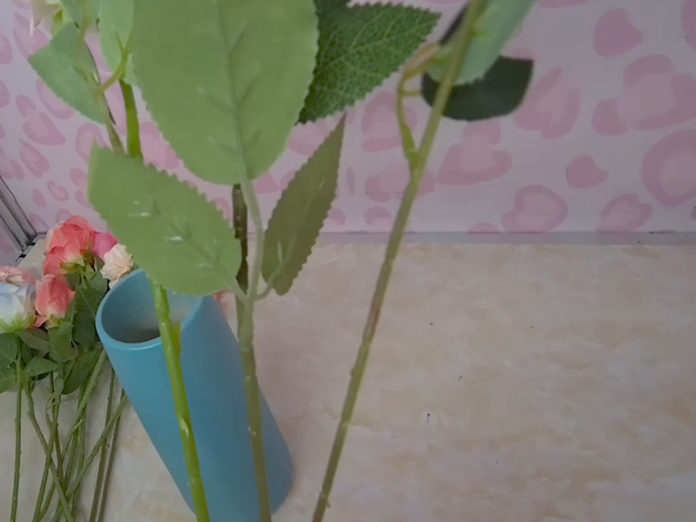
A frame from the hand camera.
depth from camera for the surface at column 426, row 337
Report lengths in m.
0.511 m.
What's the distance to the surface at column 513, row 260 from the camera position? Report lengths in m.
0.570 m.
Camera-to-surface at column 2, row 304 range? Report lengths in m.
0.503 m.
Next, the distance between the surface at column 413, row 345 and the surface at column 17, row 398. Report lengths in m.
0.424 m.
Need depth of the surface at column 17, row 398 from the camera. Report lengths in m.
0.453 m.
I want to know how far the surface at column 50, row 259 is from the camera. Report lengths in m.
0.548 m.
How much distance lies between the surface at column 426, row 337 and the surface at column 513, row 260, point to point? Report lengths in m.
0.128 m.
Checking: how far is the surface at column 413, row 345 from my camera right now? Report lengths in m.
0.504 m.
